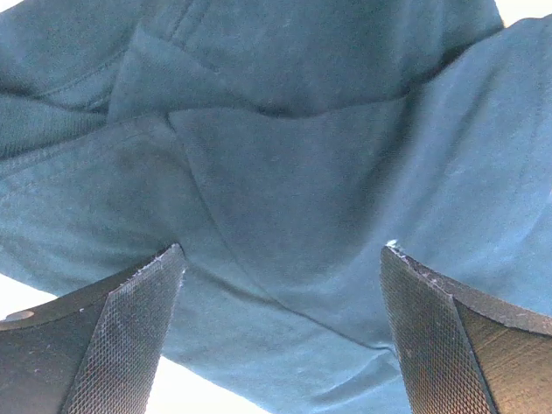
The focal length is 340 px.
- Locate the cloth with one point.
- (285, 154)
